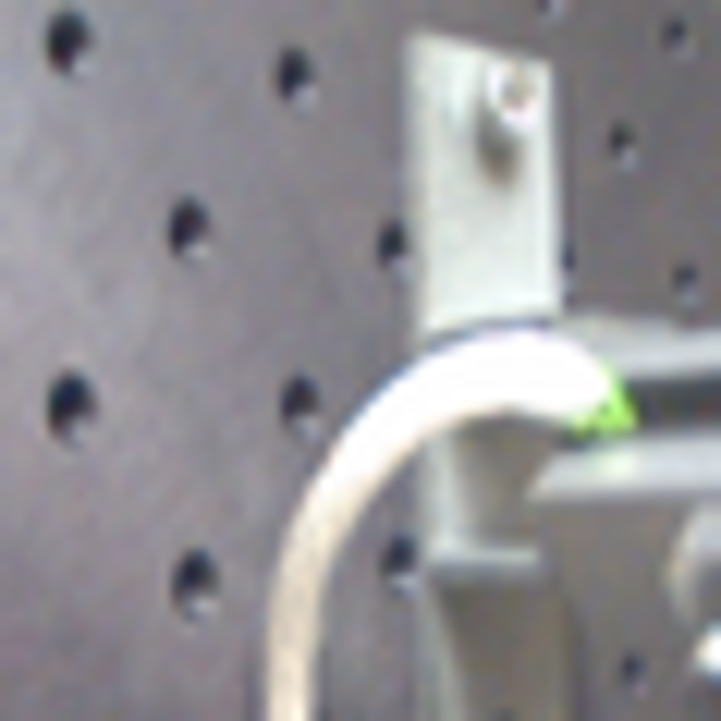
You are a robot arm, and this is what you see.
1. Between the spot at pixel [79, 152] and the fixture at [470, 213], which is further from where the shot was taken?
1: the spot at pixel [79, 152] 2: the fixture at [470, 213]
2
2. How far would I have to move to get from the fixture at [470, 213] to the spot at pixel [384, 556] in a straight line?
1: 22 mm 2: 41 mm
2
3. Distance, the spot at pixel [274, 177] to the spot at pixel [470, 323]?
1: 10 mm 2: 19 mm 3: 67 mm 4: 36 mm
4
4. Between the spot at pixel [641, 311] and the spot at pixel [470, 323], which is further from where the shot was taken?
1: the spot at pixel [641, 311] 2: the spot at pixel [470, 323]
1
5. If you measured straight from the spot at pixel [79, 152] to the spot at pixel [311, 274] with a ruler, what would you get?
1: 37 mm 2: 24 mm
1
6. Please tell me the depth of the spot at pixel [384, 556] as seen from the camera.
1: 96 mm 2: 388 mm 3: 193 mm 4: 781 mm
3
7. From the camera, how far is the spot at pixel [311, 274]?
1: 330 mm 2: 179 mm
2
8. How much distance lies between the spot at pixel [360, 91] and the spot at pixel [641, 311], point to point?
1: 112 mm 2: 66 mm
2
